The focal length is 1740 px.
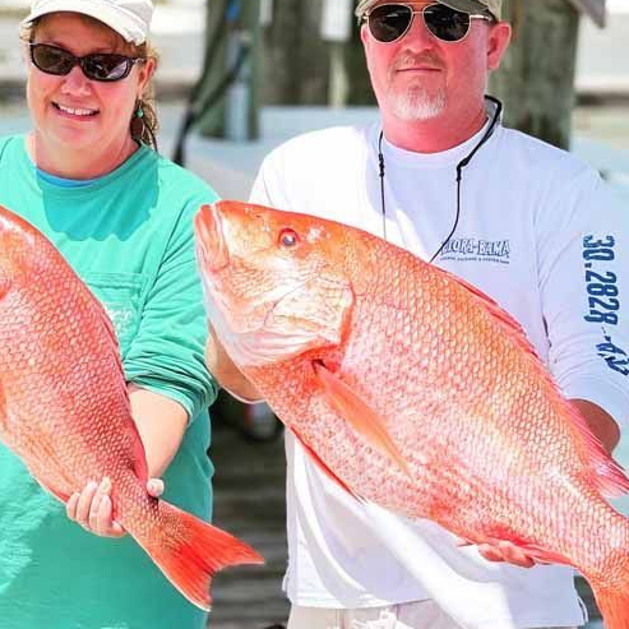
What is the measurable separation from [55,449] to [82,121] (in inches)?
23.3

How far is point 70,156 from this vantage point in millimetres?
2725

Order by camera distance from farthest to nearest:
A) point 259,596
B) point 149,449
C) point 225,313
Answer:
1. point 259,596
2. point 149,449
3. point 225,313

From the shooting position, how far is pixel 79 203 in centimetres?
275

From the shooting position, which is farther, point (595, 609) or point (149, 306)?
point (595, 609)

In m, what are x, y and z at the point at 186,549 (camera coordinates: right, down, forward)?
(-0.18, 0.32, 2.39)

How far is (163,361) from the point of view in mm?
2686

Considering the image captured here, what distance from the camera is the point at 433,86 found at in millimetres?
2741

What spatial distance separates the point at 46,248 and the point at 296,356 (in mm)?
401

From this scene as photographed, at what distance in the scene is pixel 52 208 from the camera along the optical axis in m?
2.74

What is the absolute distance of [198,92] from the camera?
8.35 metres

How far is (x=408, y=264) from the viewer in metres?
2.30

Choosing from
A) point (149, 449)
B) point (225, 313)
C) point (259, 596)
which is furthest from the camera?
point (259, 596)

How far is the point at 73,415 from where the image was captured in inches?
91.8

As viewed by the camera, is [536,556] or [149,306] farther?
[149,306]

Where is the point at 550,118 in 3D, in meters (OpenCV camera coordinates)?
(0.72, -0.60, 5.30)

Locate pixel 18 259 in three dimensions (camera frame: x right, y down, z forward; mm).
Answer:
(-393, -73, 2305)

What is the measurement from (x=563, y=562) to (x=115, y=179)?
98 cm

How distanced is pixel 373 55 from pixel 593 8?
8.08 ft

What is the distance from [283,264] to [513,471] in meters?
0.40

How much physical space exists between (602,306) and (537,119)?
2.72 metres

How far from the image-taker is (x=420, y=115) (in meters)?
2.74
